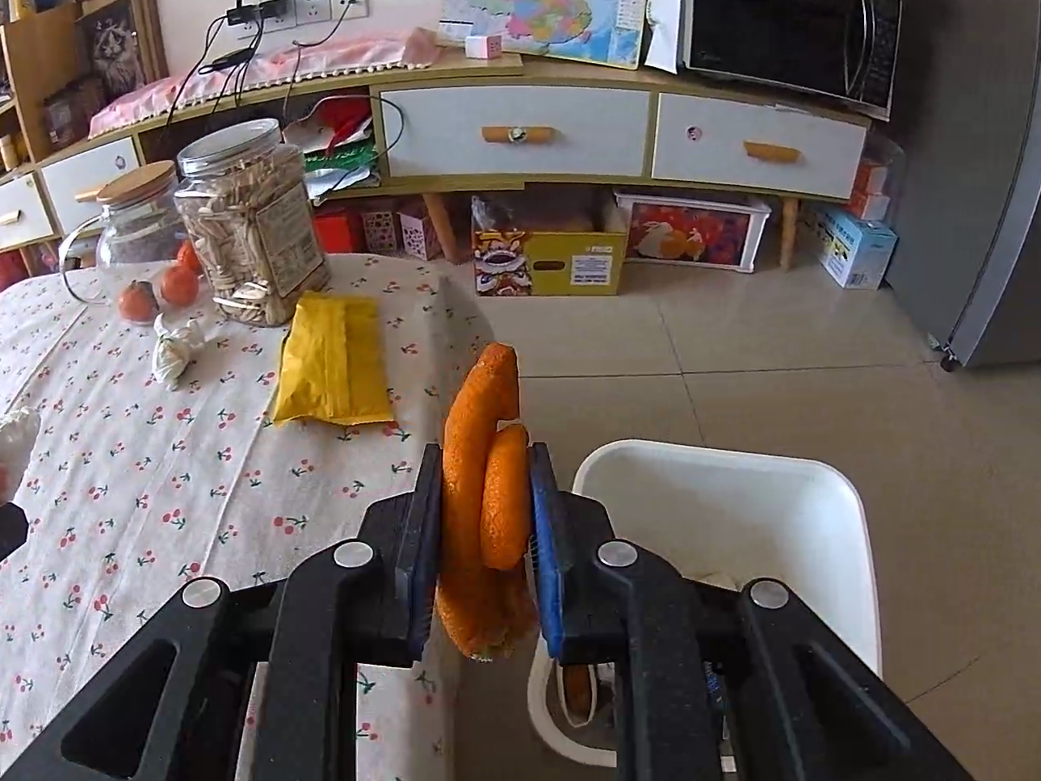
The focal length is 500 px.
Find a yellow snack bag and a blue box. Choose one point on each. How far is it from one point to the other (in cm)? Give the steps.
Yellow snack bag: at (333, 359), depth: about 32.0 cm
Blue box: at (850, 246), depth: about 91.5 cm
Difference in the image plane: about 96.2 cm
Depth difference = 91.5 - 32.0 = 59.5 cm
Total distance = sqrt(difference in the image plane^2 + depth difference^2) = sqrt(96.2^2 + 59.5^2) = 113.1 cm
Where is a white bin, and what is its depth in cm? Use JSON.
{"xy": [746, 516], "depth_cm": 35.1}
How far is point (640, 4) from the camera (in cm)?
79.0
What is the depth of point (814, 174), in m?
0.820
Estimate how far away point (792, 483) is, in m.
0.318
